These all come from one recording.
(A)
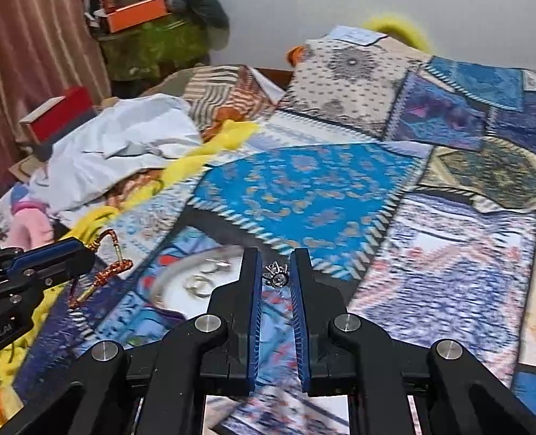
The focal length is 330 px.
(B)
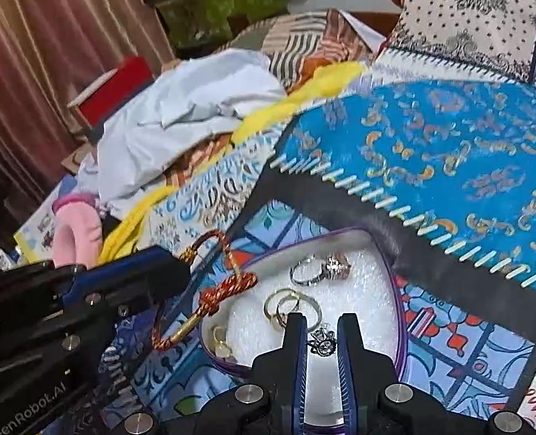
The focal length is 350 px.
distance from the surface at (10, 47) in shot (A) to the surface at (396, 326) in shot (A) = 75.4 inches
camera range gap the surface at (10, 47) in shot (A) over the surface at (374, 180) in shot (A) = 28.9 inches
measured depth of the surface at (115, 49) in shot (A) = 55.9 inches
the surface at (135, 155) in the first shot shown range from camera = 29.1 inches
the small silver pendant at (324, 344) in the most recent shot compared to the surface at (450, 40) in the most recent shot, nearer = the small silver pendant at (324, 344) in the most recent shot
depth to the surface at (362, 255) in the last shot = 6.7 inches
